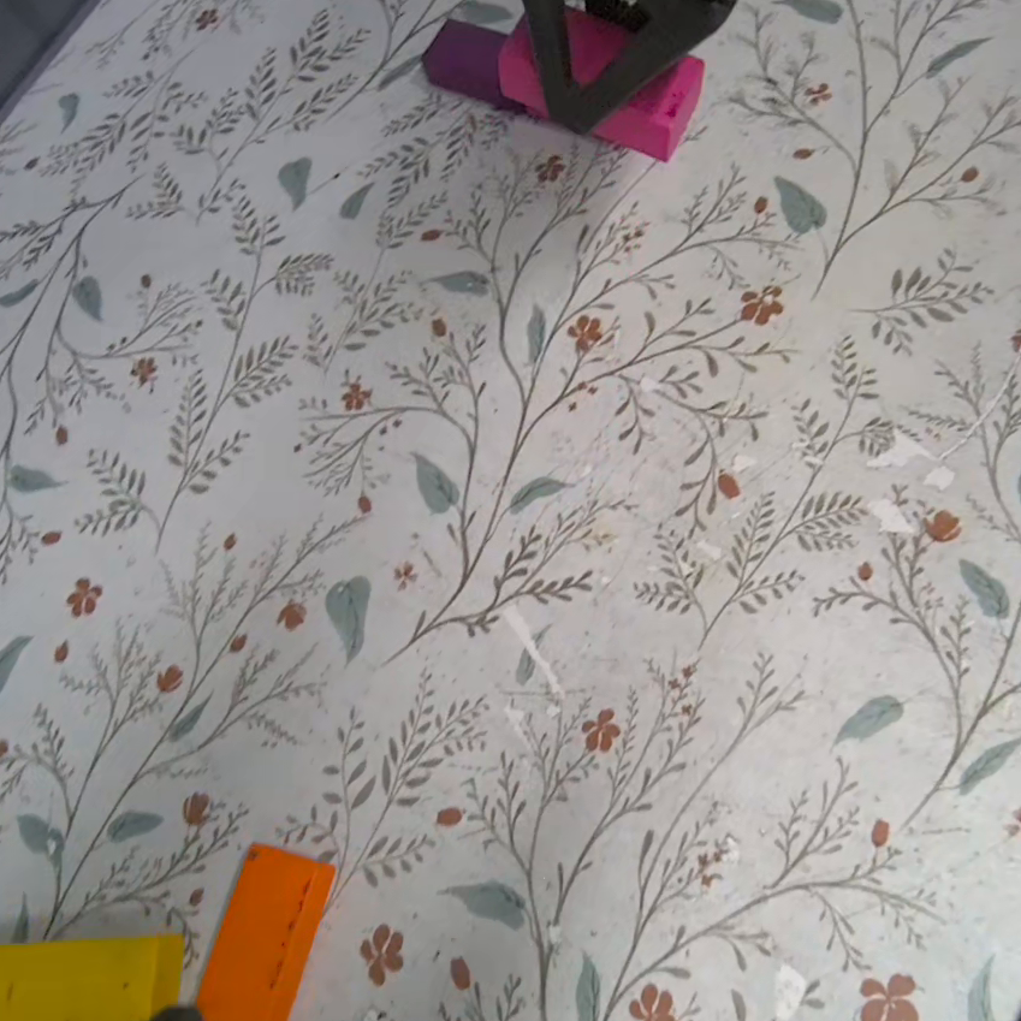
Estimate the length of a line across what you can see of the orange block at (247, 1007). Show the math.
True size ≈ 3.2 cm
Edges: (198, 991), (287, 1020)
Size in pixels = √((287 − 198)² + (1020 − 991)²) = 94 px
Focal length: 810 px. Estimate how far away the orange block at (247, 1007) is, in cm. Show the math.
Distance = focal length × true size ÷ size in pixels = 810 × 3.2 ÷ 94 = 27.6 cm
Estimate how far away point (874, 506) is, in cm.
30.2
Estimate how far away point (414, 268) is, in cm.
37.6
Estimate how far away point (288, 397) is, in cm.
36.4
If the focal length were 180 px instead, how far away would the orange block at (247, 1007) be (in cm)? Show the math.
Distance = focal length × true size ÷ size in pixels = 180 × 3.2 ÷ 94 = 6.1 cm
